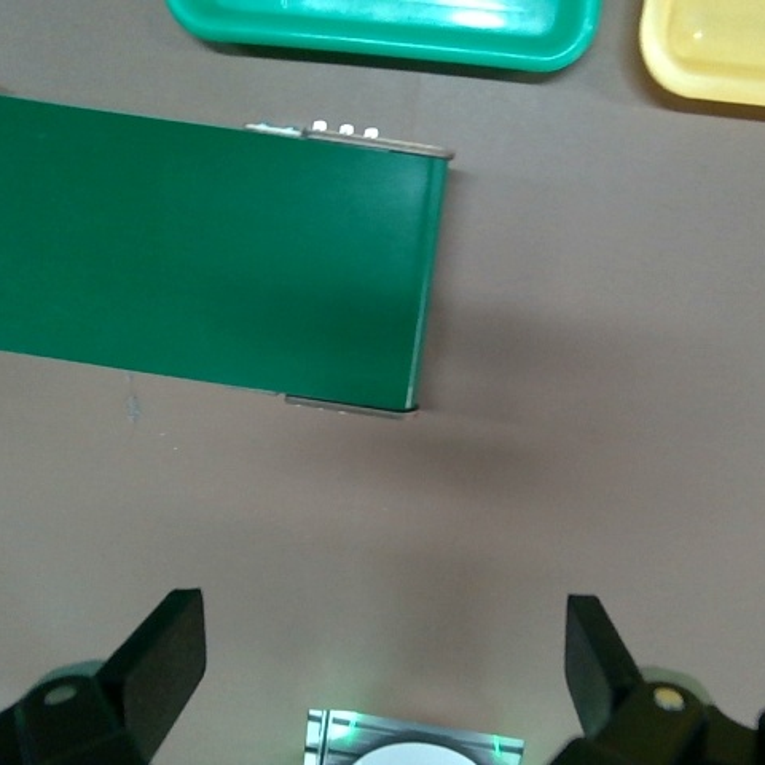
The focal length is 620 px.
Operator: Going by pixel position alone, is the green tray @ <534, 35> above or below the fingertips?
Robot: above
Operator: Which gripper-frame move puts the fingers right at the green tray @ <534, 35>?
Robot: 7.6 cm to the right, 24.5 cm up and 23.5 cm forward
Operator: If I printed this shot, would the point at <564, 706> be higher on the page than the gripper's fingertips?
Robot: no
